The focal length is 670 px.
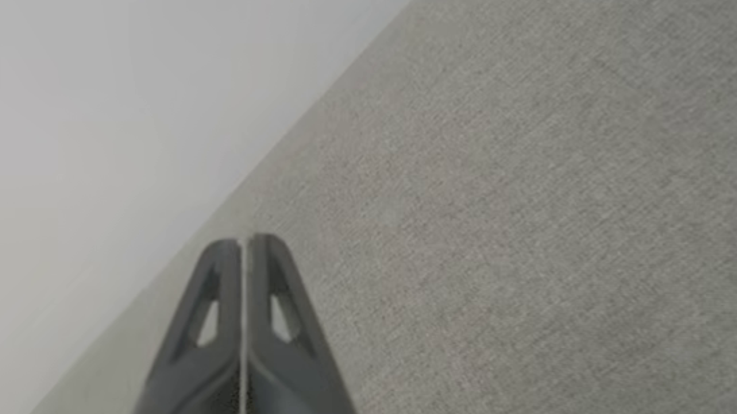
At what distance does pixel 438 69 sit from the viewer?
0.333 m

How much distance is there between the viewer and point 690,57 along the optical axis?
0.760 feet

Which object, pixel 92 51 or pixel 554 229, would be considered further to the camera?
pixel 92 51

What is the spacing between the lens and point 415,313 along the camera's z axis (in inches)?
10.20

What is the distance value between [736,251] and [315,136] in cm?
24.0

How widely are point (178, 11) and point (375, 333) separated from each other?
33.8 cm

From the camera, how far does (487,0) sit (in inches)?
13.15

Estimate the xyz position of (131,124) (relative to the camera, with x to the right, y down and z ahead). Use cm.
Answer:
(-19.5, -6.7, 52.5)

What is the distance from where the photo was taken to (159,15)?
1.613 feet

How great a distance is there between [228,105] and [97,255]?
0.185 meters

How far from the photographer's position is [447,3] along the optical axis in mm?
361

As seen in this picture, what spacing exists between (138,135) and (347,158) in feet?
0.845

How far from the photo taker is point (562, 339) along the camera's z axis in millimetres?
215

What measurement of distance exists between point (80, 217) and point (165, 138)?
0.348ft

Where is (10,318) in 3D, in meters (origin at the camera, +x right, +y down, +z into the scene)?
(-0.332, 0.108, 0.584)

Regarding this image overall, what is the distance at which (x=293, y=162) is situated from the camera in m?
0.396

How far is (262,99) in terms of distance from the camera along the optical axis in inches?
21.70

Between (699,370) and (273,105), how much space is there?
0.420 metres

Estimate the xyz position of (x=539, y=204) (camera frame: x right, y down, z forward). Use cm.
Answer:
(5.6, -0.2, 24.4)
